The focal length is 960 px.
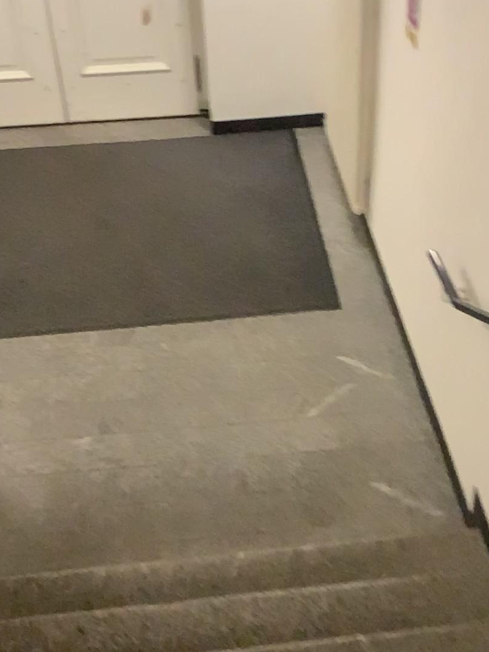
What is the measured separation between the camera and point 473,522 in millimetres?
3397

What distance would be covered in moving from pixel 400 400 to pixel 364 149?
4.81 feet

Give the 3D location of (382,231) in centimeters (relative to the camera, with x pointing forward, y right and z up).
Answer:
(465, 66, 46)

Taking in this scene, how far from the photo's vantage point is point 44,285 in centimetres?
486

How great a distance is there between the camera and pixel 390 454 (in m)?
3.79

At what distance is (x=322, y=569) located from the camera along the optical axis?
10.3ft

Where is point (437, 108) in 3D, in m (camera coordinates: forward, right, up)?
(3.31, 0.66, 0.75)

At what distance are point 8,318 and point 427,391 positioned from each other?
2030 mm

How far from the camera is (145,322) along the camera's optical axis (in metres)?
4.58

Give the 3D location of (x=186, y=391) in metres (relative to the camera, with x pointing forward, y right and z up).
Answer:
(4.18, -0.25, -0.28)

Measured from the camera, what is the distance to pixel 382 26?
4312mm

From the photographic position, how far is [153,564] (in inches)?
127

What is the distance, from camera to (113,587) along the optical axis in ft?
10.2

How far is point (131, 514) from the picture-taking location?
357cm
